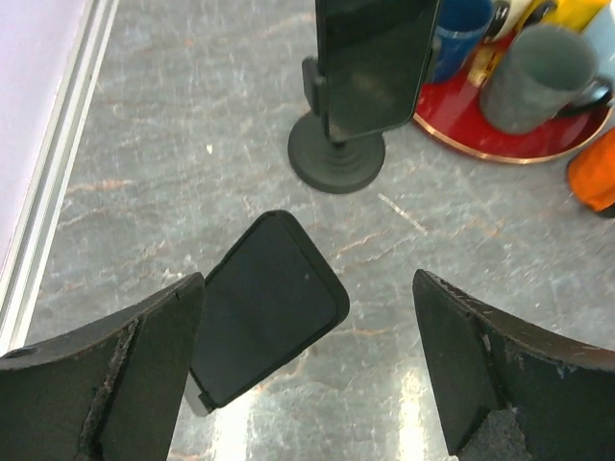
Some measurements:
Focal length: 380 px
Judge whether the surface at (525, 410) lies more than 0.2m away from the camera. no
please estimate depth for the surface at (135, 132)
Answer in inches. Somewhere near 17.1in.
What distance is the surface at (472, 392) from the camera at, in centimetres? It's about 9.4cm away.
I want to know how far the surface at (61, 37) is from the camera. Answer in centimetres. Its depth is about 49.1cm.
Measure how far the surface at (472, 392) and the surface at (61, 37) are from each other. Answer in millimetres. About 619mm.
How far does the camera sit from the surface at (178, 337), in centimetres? Approximately 11.9cm.
